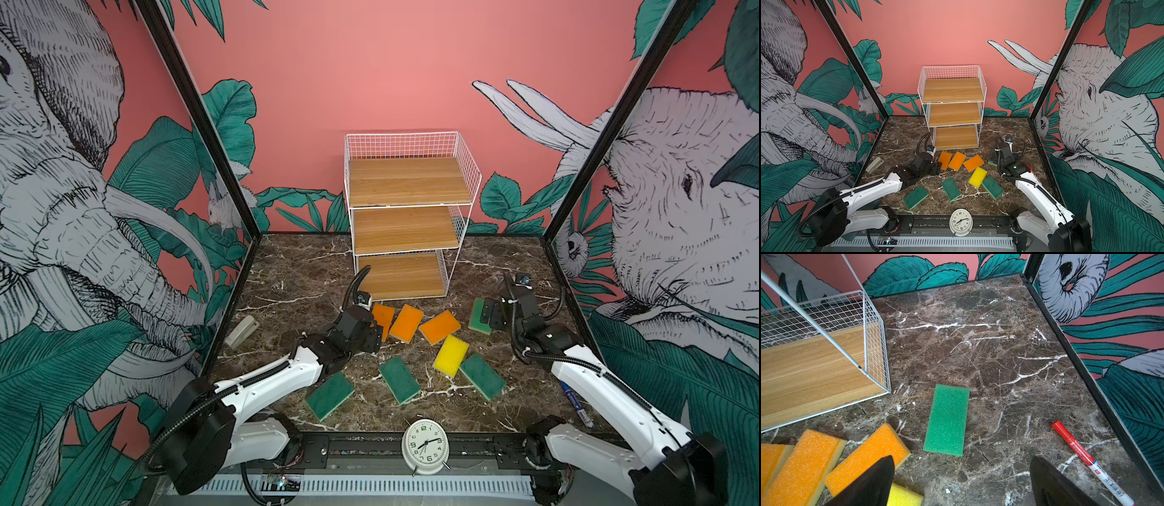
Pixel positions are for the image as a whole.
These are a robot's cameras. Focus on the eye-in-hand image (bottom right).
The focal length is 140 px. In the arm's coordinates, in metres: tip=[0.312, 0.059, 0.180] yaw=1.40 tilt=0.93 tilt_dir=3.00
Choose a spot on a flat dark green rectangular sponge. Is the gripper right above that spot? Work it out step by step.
Flat dark green rectangular sponge: pixel (947, 420)
Going straight down, the gripper lands at: (963, 462)
Gap right in the picture ≈ -0.028 m
Gap up in the picture ≈ 0.064 m
Picture right, in the arm's axes = (cos(yaw), sin(yaw)) = (cos(1.40), sin(1.40)) = (0.170, 0.985)
Picture up, in the arm's axes = (-sin(yaw), cos(yaw)) = (-0.985, 0.170)
Move = gap right × picture right + gap up × picture up = -0.028 × (0.170, 0.985) + 0.064 × (-0.985, 0.170) = (-0.068, -0.017) m
Target = tip + move = (0.312, 0.059) + (-0.068, -0.017) = (0.244, 0.042) m
Length of the move = √((-0.068)² + (-0.017)²) = 0.070 m
Lined up (within 0.02 m)? 0.070 ≥ 0.02, so no
